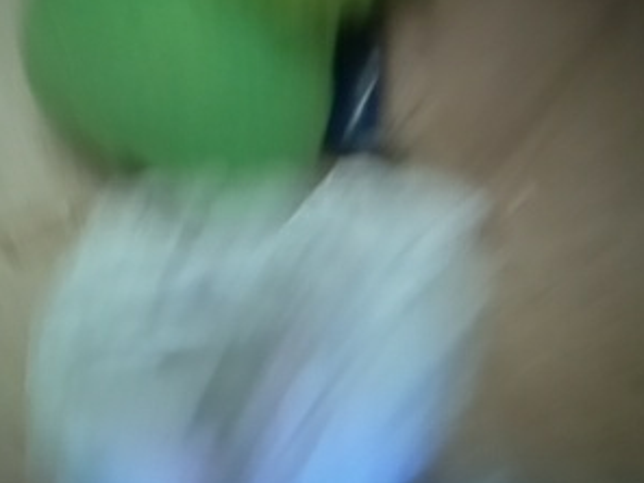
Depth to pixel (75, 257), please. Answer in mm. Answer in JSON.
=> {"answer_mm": 91}
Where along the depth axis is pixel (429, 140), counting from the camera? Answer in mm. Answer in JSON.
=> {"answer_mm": 107}
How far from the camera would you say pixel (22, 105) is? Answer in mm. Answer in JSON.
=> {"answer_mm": 94}
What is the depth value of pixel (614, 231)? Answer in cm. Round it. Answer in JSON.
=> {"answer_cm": 11}
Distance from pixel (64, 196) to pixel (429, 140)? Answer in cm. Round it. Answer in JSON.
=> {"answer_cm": 5}
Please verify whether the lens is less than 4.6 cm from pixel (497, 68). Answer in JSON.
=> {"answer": false}
